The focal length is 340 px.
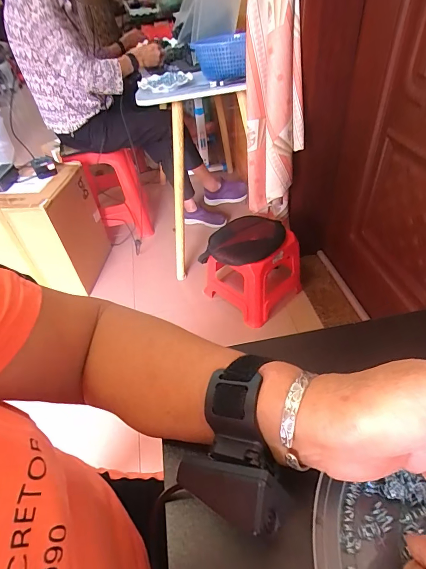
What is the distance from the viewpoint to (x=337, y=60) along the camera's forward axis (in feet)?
3.50

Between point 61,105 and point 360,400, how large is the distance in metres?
1.64

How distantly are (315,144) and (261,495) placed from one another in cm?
151.9

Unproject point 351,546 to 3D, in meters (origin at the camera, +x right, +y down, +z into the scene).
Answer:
(0.089, 0.168, 0.215)

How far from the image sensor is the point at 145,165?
2422mm

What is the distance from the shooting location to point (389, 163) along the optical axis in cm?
98.4

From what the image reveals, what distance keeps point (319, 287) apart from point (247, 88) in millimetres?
811

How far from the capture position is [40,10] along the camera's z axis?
3.801 ft

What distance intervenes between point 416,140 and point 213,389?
928mm

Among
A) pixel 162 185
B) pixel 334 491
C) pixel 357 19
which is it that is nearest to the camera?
pixel 334 491

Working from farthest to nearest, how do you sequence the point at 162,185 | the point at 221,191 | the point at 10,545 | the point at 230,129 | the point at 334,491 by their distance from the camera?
the point at 230,129 > the point at 162,185 > the point at 221,191 > the point at 334,491 > the point at 10,545

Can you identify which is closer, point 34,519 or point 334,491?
point 34,519

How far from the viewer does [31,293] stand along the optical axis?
0.25 metres

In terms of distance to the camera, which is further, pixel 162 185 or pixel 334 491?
pixel 162 185

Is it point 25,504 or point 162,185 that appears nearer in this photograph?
point 25,504

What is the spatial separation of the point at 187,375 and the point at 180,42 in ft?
5.90

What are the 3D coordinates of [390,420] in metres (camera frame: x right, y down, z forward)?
(0.083, 0.064, 0.157)

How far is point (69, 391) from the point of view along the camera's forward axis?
0.28 m

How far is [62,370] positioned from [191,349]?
0.349 feet

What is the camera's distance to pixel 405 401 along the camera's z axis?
155 millimetres

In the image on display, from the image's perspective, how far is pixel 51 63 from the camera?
128.2 cm

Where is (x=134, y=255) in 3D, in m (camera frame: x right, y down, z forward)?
(-0.410, -0.153, 1.747)

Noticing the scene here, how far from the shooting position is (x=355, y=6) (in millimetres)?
937
